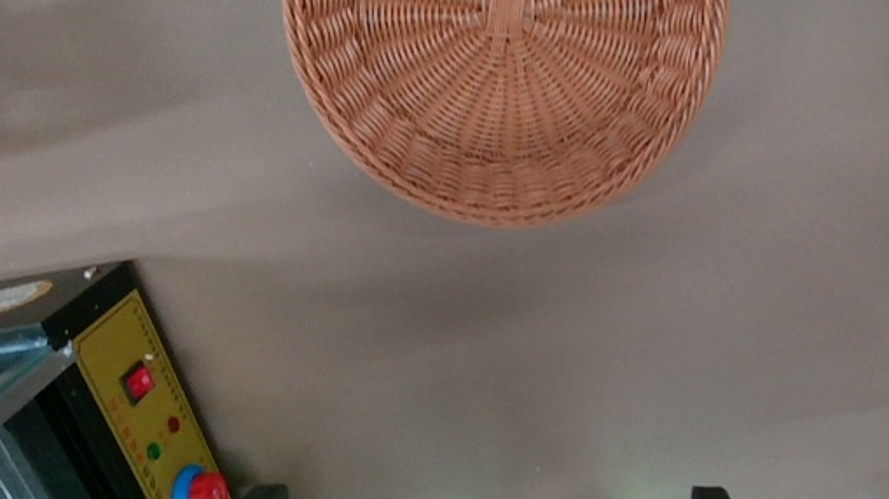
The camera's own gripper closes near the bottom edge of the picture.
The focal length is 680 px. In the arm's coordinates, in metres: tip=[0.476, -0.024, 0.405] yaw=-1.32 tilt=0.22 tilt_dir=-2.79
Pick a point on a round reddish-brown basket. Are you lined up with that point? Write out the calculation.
Round reddish-brown basket: at (509, 16)
Where the gripper would land: (514, 155)
Error right in the picture ≈ -0.002 m
Error up in the picture ≈ 0.102 m
Picture right, in the arm's axes = (cos(yaw), sin(yaw)) = (cos(-1.32), sin(-1.32)) = (0.248, -0.969)
Picture up, in the arm's axes = (-sin(yaw), cos(yaw)) = (0.969, 0.248)
Move = error right * picture right + error up * picture up = -0.002 * (0.248, -0.969) + 0.102 * (0.969, 0.248) = (0.098, 0.027) m
Goal = tip + move = (0.476, -0.024) + (0.098, 0.027) = (0.574, 0.003) m
Distance to move = sqrt(0.098^2 + 0.027^2) = 0.102 m
Lined up (within 0.02 m)? 0.102 >= 0.02, so no
